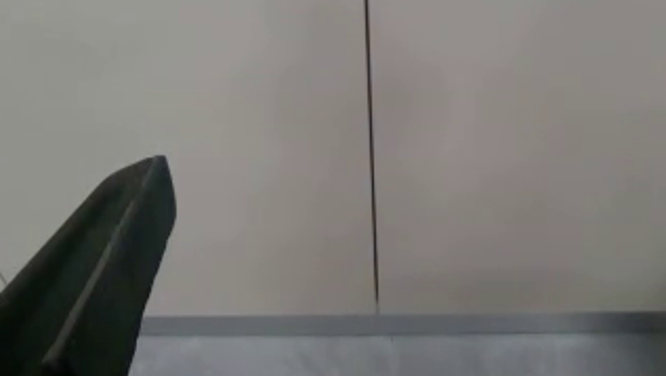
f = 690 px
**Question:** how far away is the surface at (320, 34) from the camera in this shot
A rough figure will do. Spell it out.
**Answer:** Five hundred twenty-nine millimetres

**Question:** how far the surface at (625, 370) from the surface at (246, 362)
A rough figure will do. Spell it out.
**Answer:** Four hundred sixty-seven millimetres

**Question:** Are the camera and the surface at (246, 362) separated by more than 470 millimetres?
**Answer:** Yes

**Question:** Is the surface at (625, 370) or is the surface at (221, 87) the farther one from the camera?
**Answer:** The surface at (625, 370)

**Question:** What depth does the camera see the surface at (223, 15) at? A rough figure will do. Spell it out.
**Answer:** Five hundred twenty millimetres

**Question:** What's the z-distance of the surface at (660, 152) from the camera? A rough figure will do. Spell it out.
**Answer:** Five hundred ninety-three millimetres

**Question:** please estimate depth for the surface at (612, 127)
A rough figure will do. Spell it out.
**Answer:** Five hundred seventy-seven millimetres

